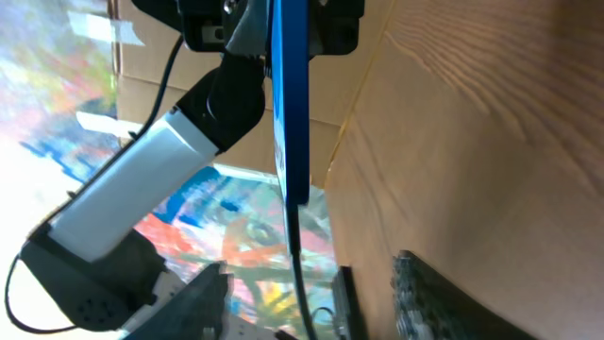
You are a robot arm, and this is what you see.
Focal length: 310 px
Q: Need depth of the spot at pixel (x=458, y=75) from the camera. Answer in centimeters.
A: Around 39.9 centimeters.
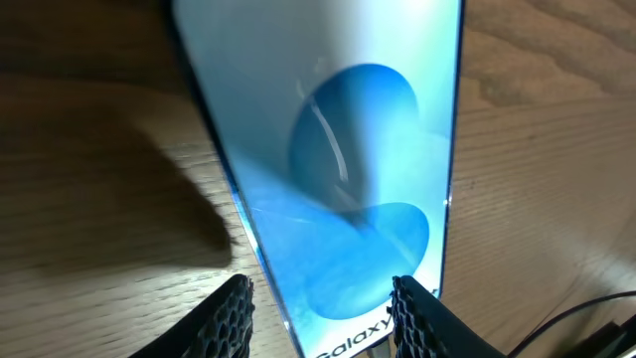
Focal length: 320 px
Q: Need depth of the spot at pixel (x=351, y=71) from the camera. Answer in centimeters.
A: Around 8.3 centimeters.
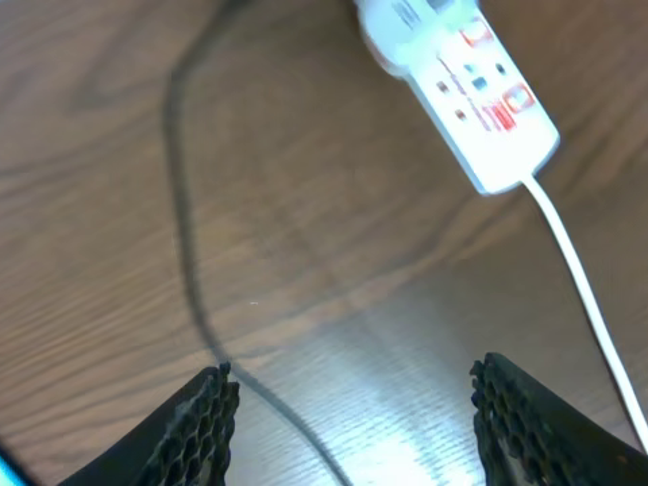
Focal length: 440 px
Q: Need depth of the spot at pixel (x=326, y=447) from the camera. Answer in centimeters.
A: Around 33.3 centimeters.
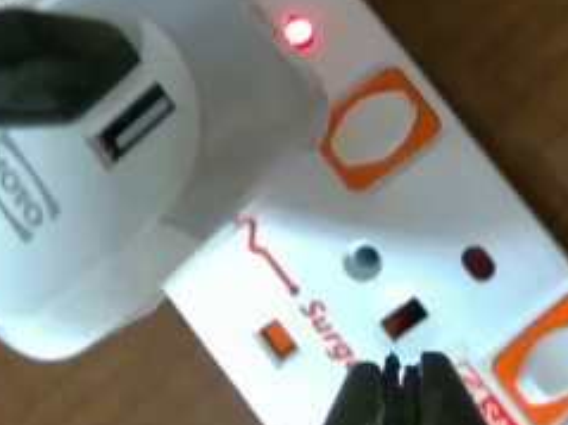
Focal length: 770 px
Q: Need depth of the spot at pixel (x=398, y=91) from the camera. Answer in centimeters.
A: Around 14.3 centimeters.
